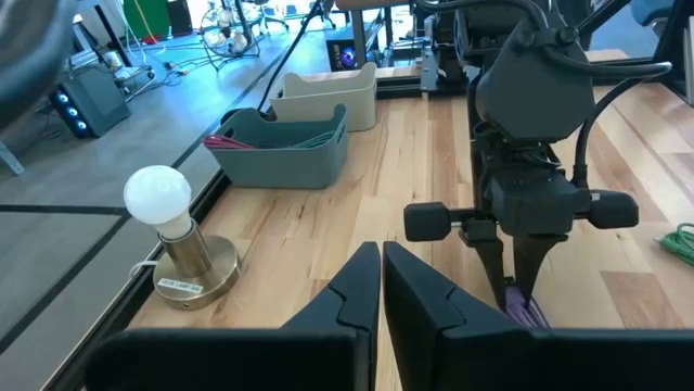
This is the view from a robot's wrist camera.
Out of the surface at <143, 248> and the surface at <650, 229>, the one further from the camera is the surface at <143, 248>.
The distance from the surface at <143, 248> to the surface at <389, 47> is 2.251 metres.
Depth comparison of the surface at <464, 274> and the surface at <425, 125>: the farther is the surface at <425, 125>.
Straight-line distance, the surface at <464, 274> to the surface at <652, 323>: 0.163 metres.
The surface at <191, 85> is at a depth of 3.705 metres.
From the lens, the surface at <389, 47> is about 2.800 metres away.
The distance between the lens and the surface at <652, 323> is 0.307 metres.
